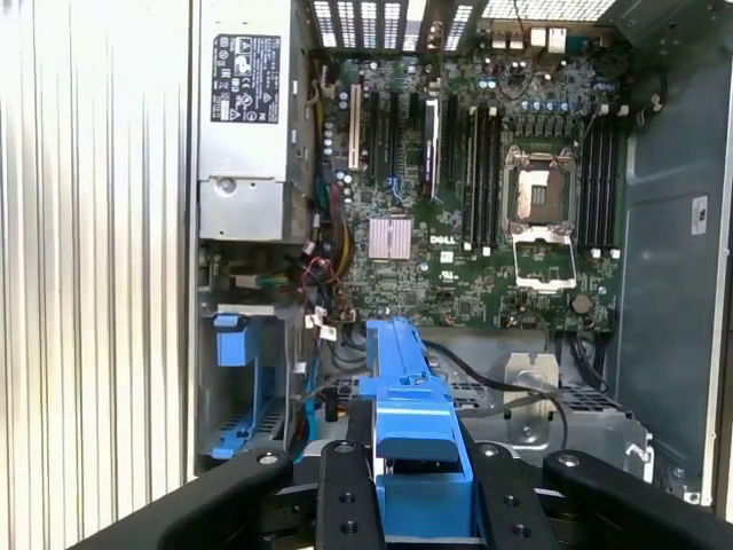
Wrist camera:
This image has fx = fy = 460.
am i right that the spot at pixel (422,503) is further from camera than the spot at pixel (616,337)
True or false?
false
What's the depth of the spot at pixel (22,322) in this frame? Answer in a sentence.
The camera's distance to the spot at pixel (22,322) comes out to 527 millimeters.
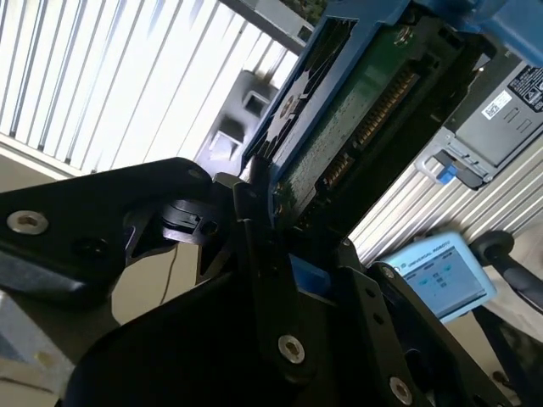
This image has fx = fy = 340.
am i right that the spot at pixel (529,201) is further from camera than the spot at pixel (408,91)
True or false?
true
What's the depth of the spot at pixel (389,103) in this frame? Answer in a sentence.
The camera's distance to the spot at pixel (389,103) comes out to 98 millimeters.
